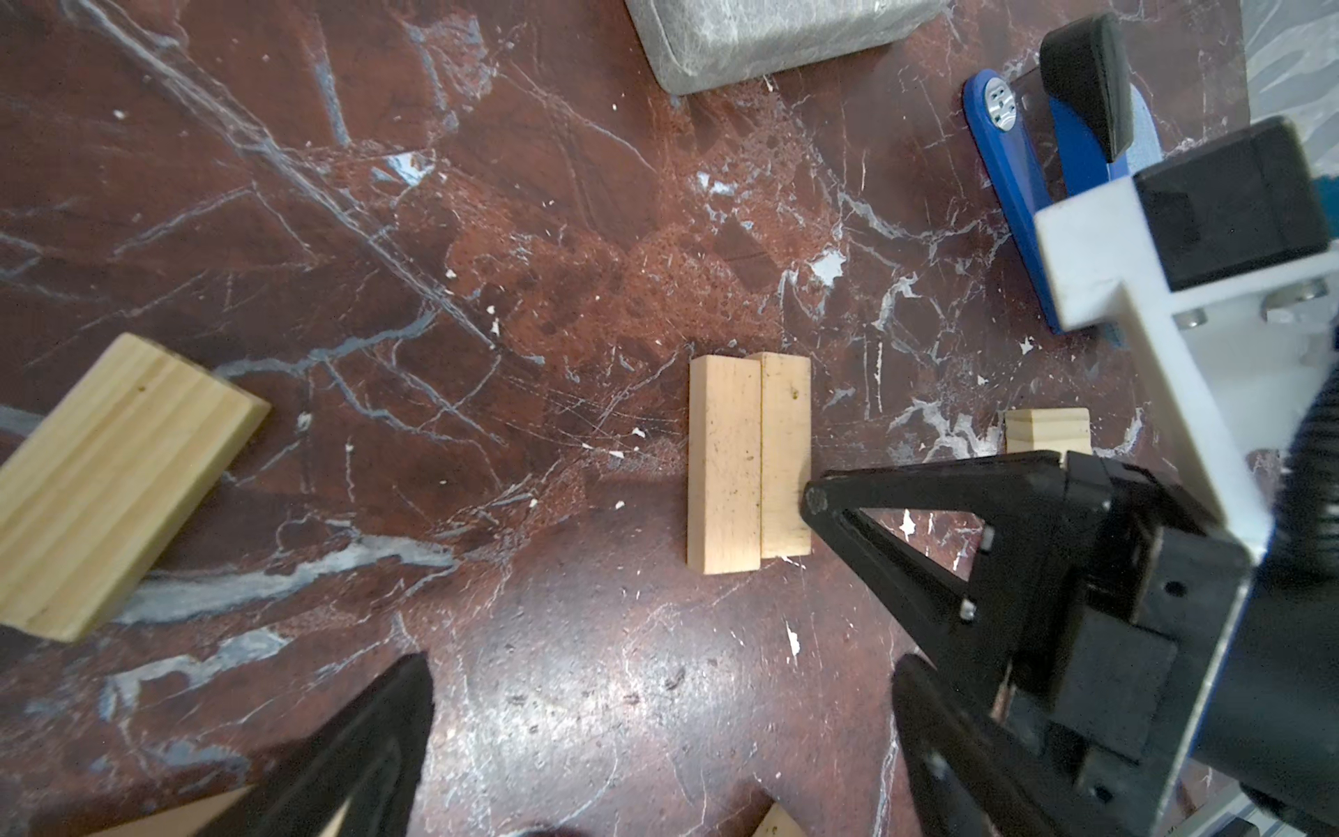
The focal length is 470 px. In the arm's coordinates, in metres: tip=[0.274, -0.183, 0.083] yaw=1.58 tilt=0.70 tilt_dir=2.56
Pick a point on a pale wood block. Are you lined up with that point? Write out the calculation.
Pale wood block: pixel (722, 379)
Where the gripper would land if lowered vertically: (568, 595)
Error right in the picture ≈ 0.053 m
Error up in the picture ≈ 0.073 m
Picture right, in the arm's axes = (cos(yaw), sin(yaw)) = (cos(1.58), sin(1.58)) = (-0.009, 1.000)
Picture up, in the arm's axes = (-sin(yaw), cos(yaw)) = (-1.000, -0.009)
Move = error right * picture right + error up * picture up = 0.053 * (-0.009, 1.000) + 0.073 * (-1.000, -0.009) = (-0.073, 0.052) m
New position = tip + move = (0.274, -0.183) + (-0.073, 0.052) = (0.201, -0.131) m
Distance to move = sqrt((-0.073)^2 + 0.052^2) = 0.090 m
Lined up (within 0.02 m)? 0.090 >= 0.02, so no
